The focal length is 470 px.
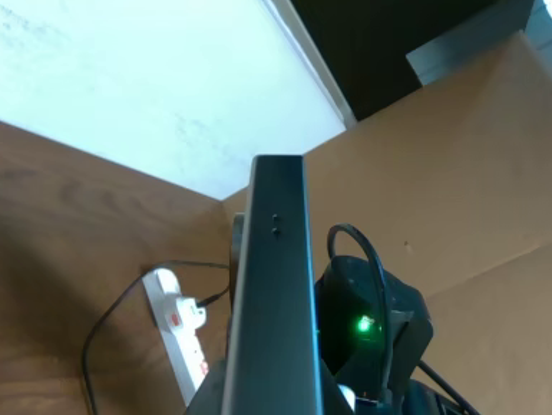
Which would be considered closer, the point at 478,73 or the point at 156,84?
the point at 156,84

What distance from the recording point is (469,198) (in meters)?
0.954

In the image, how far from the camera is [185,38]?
598 millimetres

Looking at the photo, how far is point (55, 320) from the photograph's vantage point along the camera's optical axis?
0.518 m

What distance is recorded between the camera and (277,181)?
0.113 m

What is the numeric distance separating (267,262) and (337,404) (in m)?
0.029

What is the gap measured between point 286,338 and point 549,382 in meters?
0.974

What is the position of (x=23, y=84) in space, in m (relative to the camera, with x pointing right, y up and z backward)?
(-0.298, 0.145, -0.553)

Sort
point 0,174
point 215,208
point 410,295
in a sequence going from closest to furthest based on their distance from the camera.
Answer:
1. point 410,295
2. point 0,174
3. point 215,208

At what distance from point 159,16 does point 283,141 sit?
50.4cm

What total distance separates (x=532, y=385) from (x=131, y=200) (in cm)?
81.0

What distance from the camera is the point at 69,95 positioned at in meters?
0.604

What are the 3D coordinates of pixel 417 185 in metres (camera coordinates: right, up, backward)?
(0.305, 0.046, -0.999)

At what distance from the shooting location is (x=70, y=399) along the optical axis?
0.488 metres

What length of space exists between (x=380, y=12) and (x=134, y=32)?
50.2 cm

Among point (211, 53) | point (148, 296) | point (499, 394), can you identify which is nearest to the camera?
point (211, 53)

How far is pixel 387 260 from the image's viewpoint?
0.999 metres

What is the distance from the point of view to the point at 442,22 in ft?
3.209

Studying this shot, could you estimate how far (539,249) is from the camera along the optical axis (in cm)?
89.2

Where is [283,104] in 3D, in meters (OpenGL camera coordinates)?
(0.013, 0.190, -0.865)

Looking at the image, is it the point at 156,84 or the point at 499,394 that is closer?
the point at 156,84

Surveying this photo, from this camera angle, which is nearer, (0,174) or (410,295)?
(410,295)

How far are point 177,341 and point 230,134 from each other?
0.396 meters
